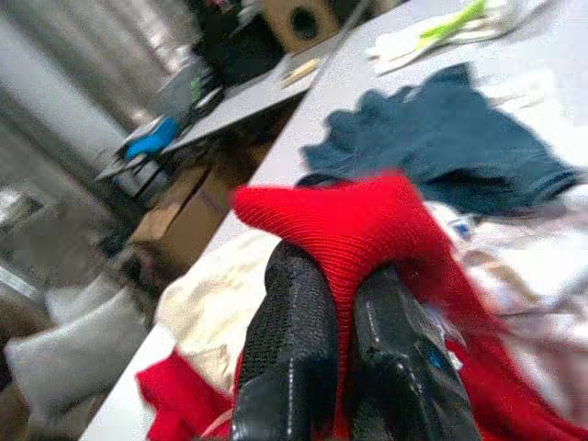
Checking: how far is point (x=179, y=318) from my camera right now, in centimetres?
37.3 cm
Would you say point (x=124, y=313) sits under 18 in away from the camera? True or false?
false
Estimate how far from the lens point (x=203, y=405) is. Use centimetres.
40.2 cm
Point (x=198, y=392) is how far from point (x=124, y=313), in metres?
0.720 m
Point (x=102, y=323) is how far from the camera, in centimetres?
101.7 cm
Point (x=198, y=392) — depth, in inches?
16.2 in
